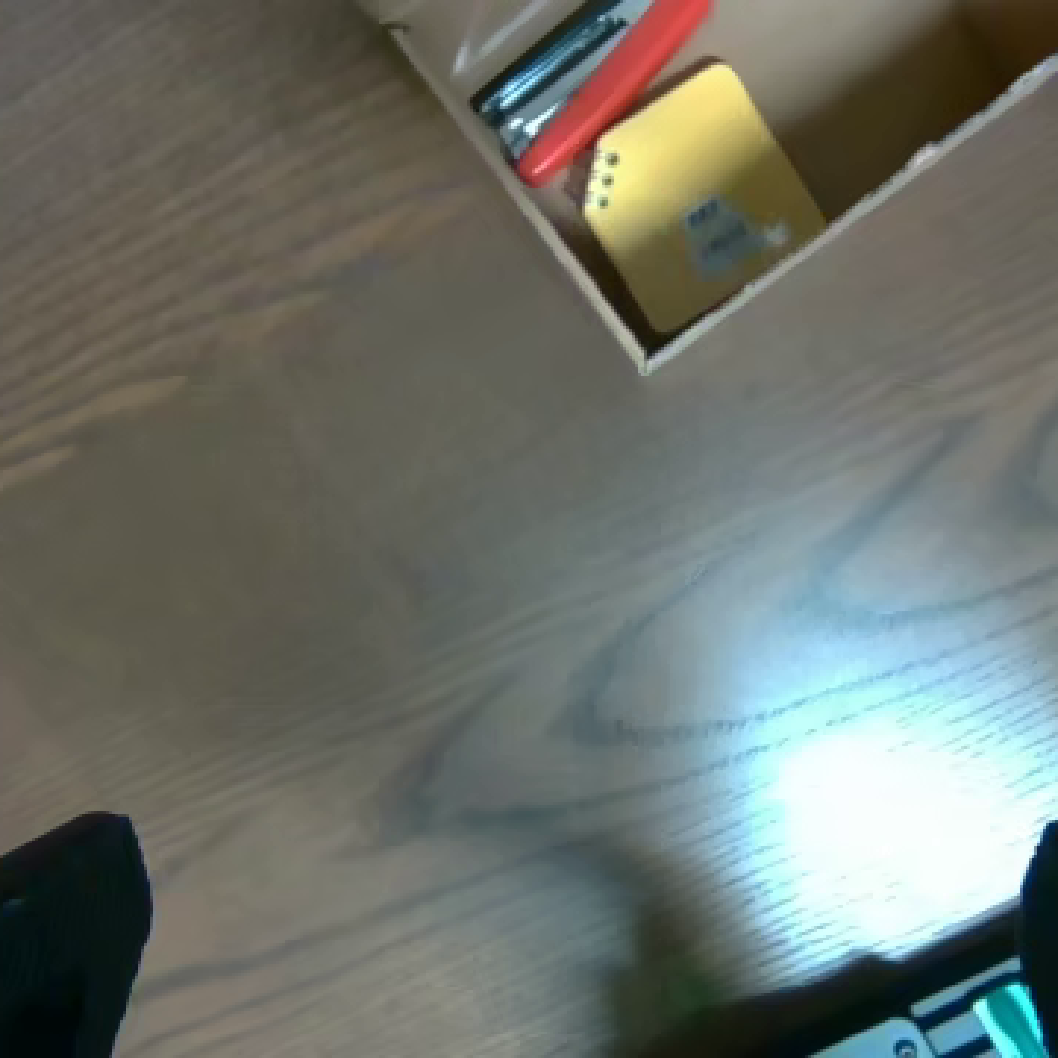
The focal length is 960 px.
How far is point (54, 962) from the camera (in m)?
0.08
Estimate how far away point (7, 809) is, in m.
0.45
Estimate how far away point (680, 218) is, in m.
0.38
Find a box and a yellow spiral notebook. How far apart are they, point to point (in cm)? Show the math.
Box: pixel (877, 74), depth: about 38.0 cm
Yellow spiral notebook: pixel (700, 210), depth: about 38.2 cm
Offset across the image: about 8.9 cm
Depth offset = 38.2 - 38.0 = 0.2 cm
Distance = sqrt(offset across the image^2 + depth offset^2) = sqrt(8.9^2 + 0.2^2) = 8.9 cm
